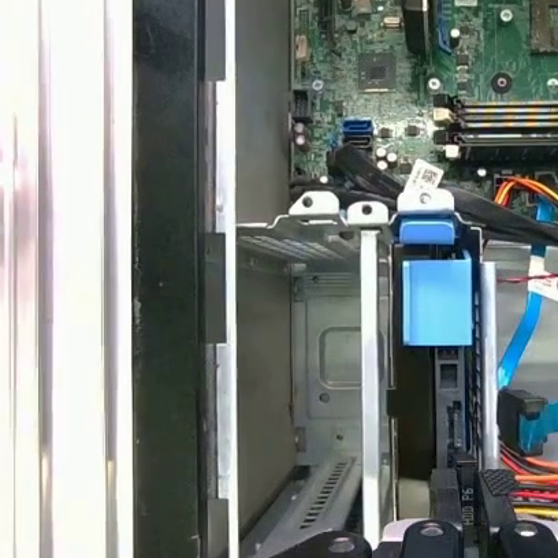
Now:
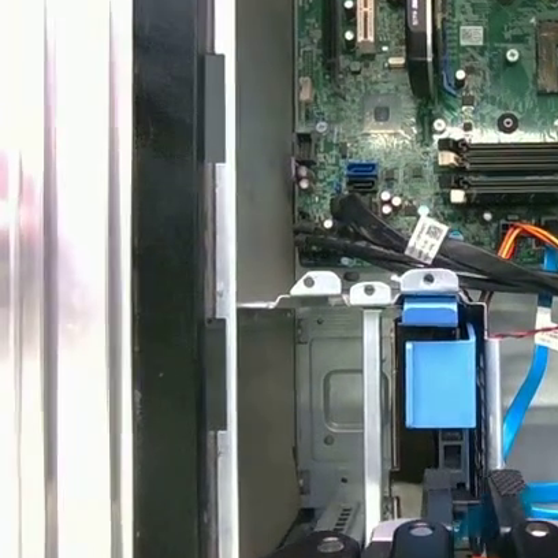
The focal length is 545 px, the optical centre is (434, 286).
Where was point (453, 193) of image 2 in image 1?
[448, 148]
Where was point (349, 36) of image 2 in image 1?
out of view
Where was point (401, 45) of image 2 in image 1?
[396, 6]
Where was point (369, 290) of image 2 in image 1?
[367, 210]
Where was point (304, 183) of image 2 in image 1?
[300, 140]
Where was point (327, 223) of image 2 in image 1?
[323, 179]
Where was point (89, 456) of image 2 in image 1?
[84, 415]
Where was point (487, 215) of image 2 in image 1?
[481, 171]
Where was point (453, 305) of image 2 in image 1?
[449, 224]
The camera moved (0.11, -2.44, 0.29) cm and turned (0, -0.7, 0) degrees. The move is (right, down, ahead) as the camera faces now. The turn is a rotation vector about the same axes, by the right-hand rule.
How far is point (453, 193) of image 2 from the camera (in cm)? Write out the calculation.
In image 1: (448, 148)
Lens distortion: small
Without the rotation = (448, 148) rotated by (0, 0.7, 0) degrees = (455, 148)
Parallax in y = 148 - 193 = -45 px
Pixels from centre = 148 - 286 = -138 px
Depth = (focal length * move down - pixels from centre * move ahead) / parallax = (545 * (-2.44) - (-138) * 0.29) / (-45) = (-1329.8 - (-40.02)) / (-45) = -1289.78 / (-45) = 28.7 cm
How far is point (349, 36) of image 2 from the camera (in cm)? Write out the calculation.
In image 1: out of view, so can't triangulate
Estimated depth ~ 30.0 cm
